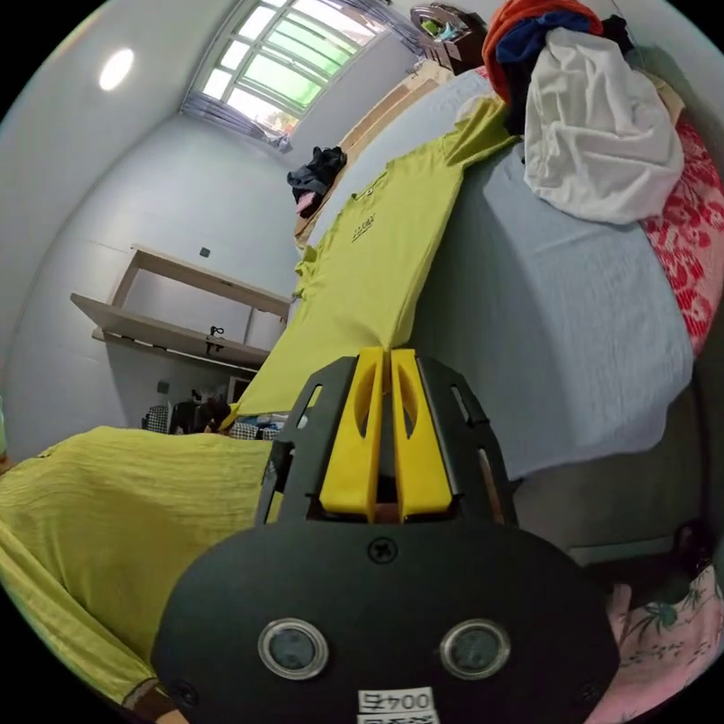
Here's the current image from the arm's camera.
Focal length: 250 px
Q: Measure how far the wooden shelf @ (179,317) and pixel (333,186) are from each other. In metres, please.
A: about 2.08 m
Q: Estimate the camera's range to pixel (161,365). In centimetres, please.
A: about 180 cm
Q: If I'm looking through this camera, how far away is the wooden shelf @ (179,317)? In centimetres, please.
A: about 237 cm
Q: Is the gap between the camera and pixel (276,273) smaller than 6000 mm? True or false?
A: true
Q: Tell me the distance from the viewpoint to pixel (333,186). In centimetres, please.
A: about 193 cm
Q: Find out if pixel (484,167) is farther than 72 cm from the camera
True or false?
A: false
